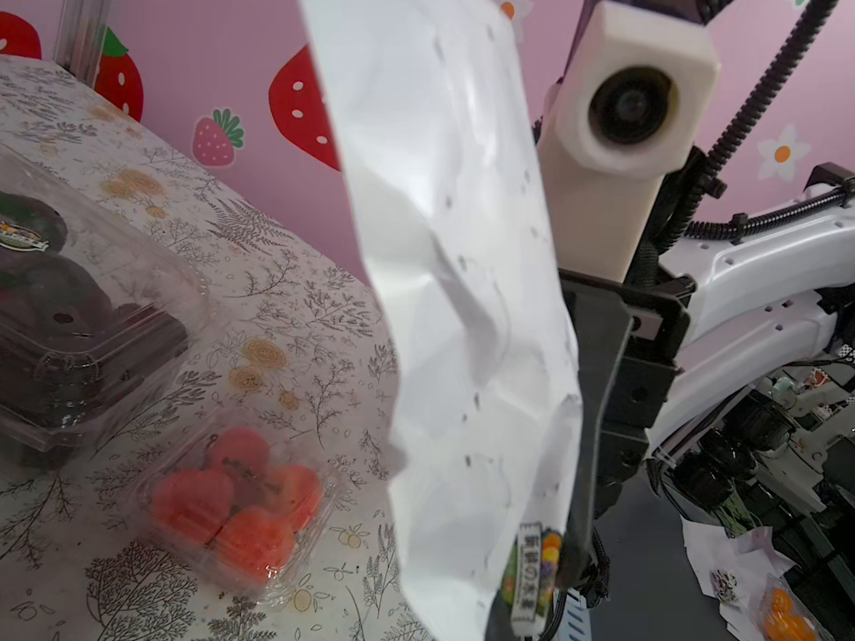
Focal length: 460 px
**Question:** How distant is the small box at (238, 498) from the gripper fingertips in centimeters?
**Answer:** 22.4 centimetres

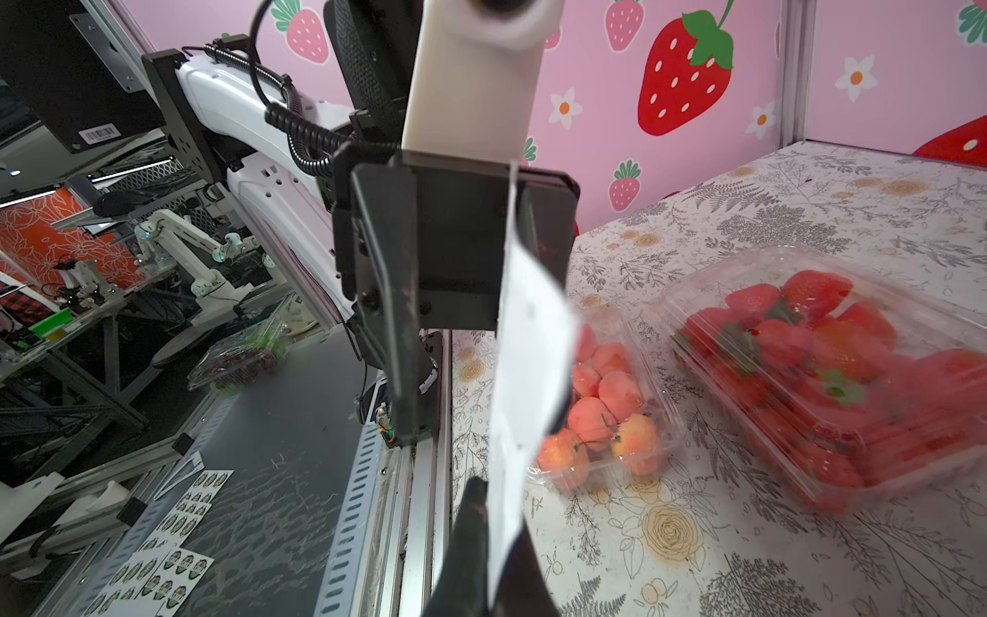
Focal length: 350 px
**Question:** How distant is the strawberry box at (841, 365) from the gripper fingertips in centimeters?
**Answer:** 29.4 centimetres

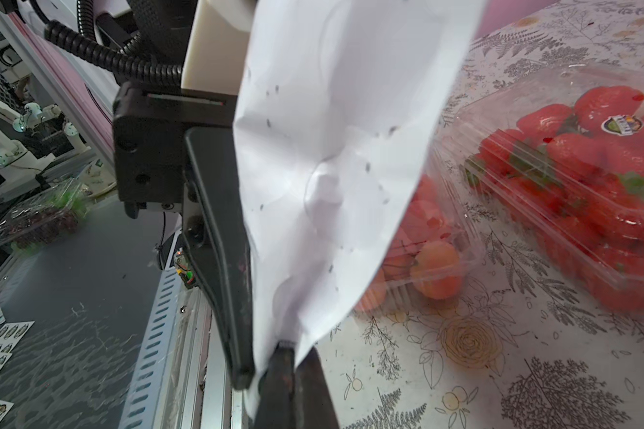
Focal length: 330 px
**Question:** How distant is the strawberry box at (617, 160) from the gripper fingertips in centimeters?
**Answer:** 28.5 centimetres

